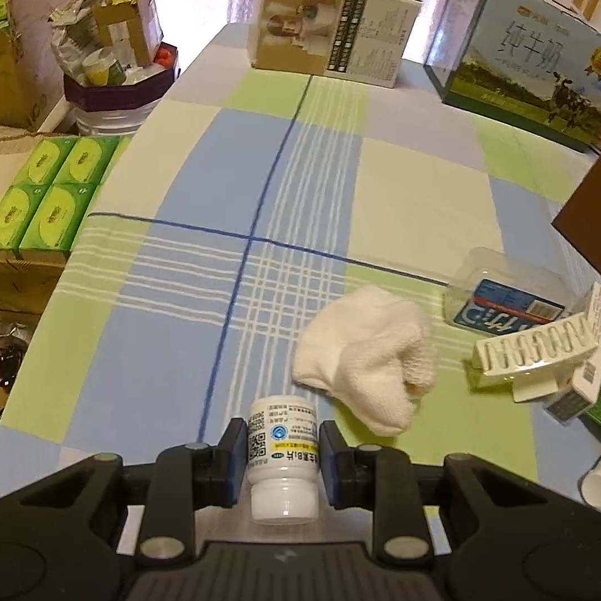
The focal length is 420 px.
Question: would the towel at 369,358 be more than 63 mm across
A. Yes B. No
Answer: A

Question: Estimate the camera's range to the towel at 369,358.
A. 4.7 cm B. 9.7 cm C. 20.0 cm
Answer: C

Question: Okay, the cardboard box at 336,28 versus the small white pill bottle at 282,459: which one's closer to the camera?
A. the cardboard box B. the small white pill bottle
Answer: B

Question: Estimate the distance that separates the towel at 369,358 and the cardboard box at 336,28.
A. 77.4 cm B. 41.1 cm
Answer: B

